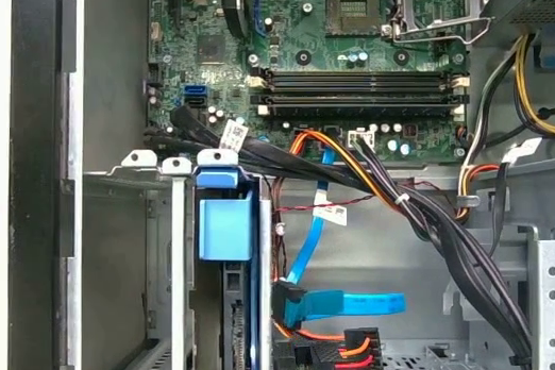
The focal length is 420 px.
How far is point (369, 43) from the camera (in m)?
0.324
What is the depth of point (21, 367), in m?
0.166
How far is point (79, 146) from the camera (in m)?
0.174
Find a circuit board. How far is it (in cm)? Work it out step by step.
Pixel: (319, 4)
Opposite edges: (149, 52), (465, 52)
Span in pixels = 465 - 149 = 316 px
Real span ≈ 24.4 cm
Depth = focal length * real span / span in pixels = 420 * 24.4 / 316 = 32.4 cm
